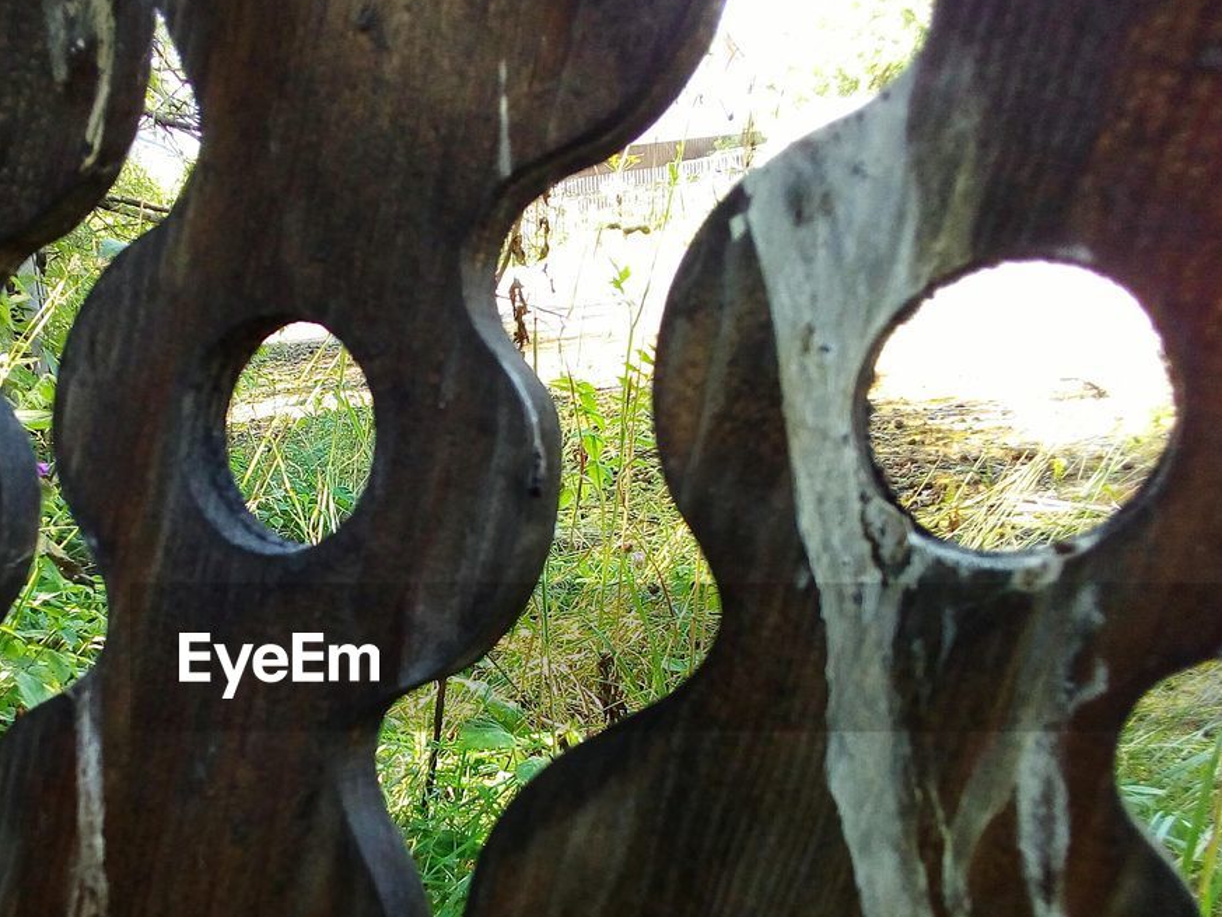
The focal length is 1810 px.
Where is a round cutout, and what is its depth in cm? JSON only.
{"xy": [1021, 405], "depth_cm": 31.0}
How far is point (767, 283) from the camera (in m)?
0.10
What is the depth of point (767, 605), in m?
0.10
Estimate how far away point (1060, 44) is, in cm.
9.0
